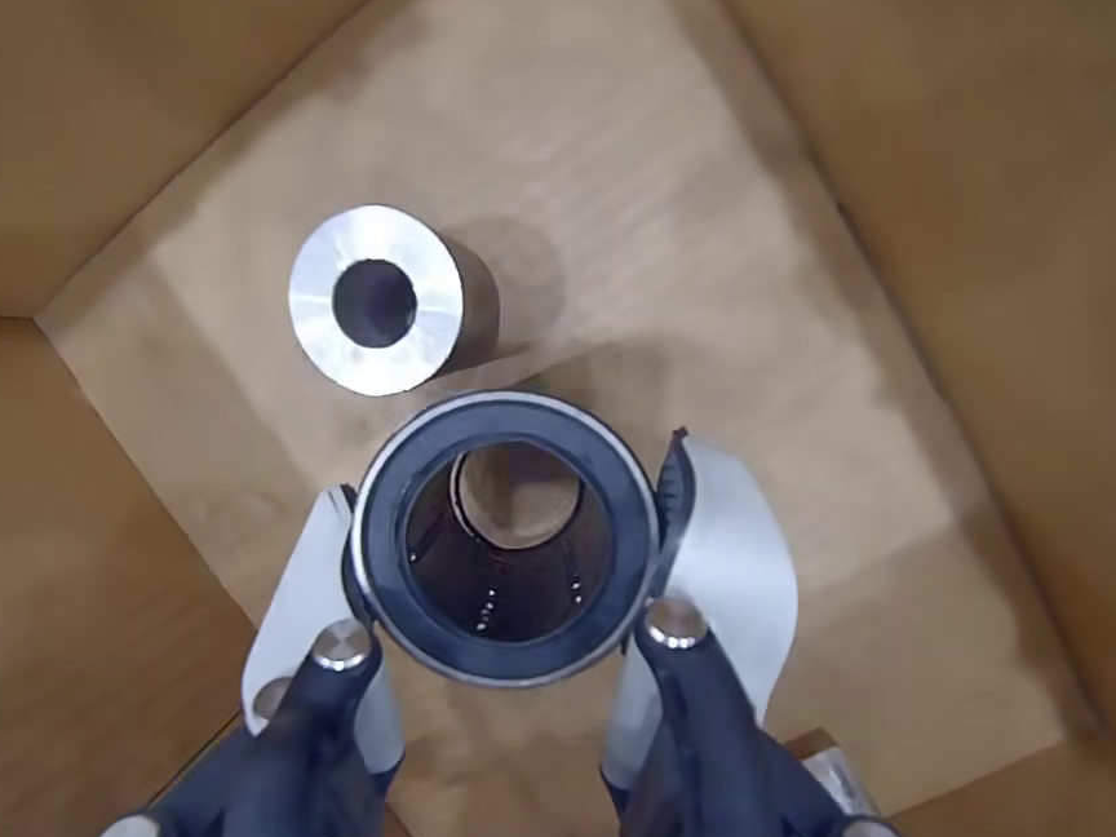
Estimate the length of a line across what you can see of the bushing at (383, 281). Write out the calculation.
Actual span ≈ 3.7 cm
Endpoints: (355, 208), (423, 381)
Span in the image = sqrt((423 - 355)^2 + (381 - 208)^2) = 186 px
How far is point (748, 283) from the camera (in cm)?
15.9
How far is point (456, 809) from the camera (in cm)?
21.2
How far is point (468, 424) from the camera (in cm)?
9.7
